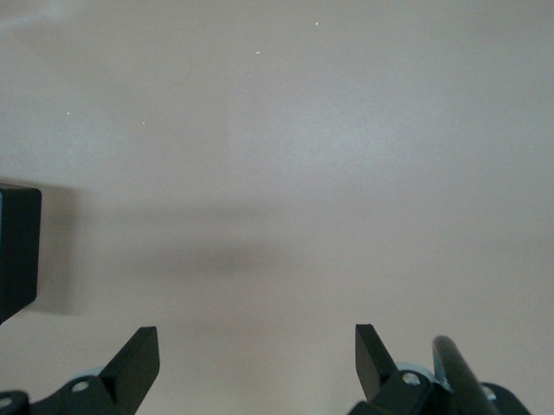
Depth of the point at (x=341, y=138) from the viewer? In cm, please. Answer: 60 cm.
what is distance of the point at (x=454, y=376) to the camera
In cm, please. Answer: 11 cm.
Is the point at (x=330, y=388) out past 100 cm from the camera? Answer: No.
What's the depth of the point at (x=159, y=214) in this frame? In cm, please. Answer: 62 cm.
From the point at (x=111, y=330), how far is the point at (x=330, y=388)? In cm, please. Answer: 45 cm.
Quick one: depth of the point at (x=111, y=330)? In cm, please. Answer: 66 cm.
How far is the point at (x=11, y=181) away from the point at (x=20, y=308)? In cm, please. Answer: 23 cm.
